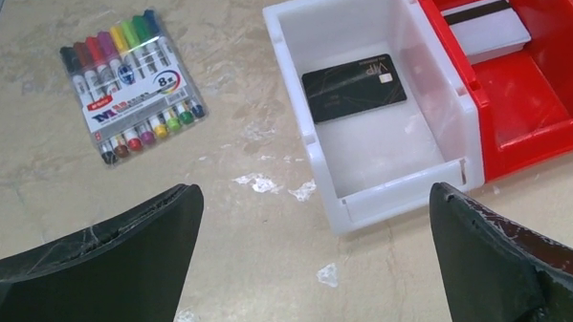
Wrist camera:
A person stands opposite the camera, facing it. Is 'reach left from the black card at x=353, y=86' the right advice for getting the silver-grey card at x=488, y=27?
yes
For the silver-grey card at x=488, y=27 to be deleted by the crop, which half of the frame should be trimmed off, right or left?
right
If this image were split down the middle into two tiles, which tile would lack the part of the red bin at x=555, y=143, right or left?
left
